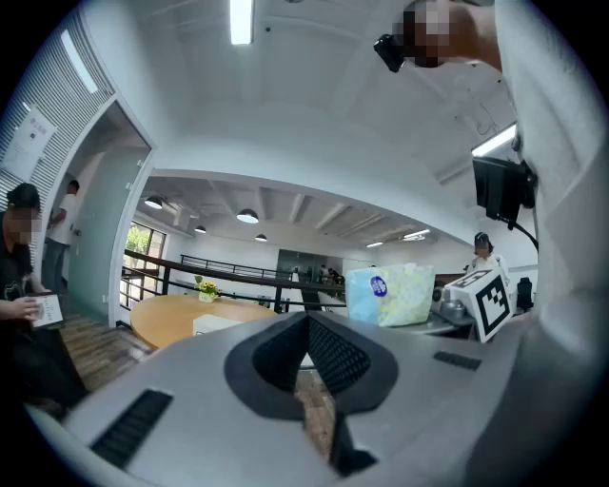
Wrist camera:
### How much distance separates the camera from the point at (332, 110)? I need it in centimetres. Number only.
170.6

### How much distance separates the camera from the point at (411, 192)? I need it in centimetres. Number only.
190.2

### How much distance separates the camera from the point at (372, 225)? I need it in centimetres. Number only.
517.7

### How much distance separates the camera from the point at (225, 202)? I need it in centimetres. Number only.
444.4

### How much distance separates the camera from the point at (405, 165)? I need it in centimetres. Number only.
199.2

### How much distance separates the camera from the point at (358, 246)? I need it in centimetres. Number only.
662.4

